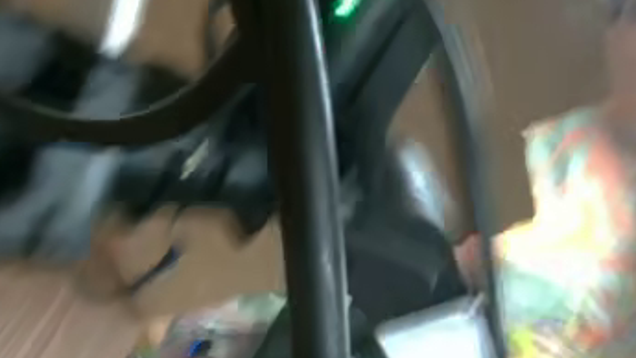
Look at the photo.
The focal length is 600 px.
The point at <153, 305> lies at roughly 97.6 cm from the camera.
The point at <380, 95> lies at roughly 22.5 cm from the camera.
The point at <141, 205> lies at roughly 21.1 cm from the camera.
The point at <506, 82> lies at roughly 82.3 cm from the camera.
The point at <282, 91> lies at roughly 6.5 cm from the camera.
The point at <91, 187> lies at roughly 18.4 cm from the camera.
